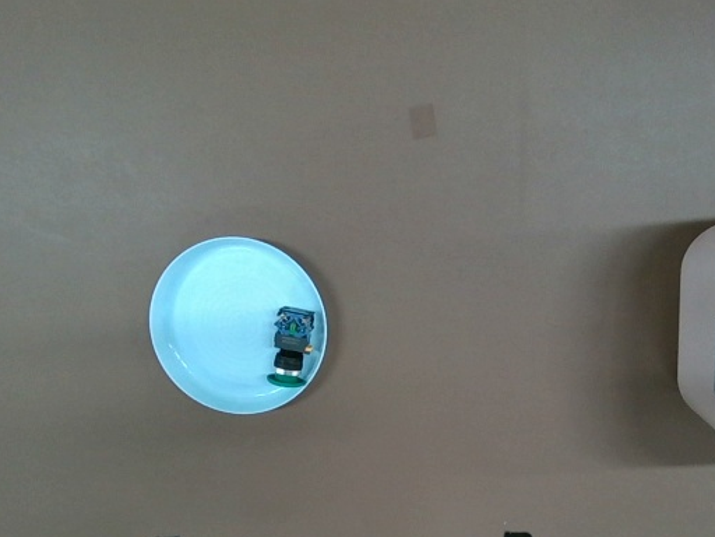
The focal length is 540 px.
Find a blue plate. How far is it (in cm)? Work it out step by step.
Pixel: (218, 298)
Edge pixels: (238, 238), (238, 413)
Size in pixels = 413 - 238 = 175 px
Real size ≈ 18.2 cm
Depth = focal length × real size / size in pixels = 540 × 18.2 / 175 = 56.2 cm
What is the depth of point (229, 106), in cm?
52.6
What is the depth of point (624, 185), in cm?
51.8
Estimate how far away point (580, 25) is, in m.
0.493
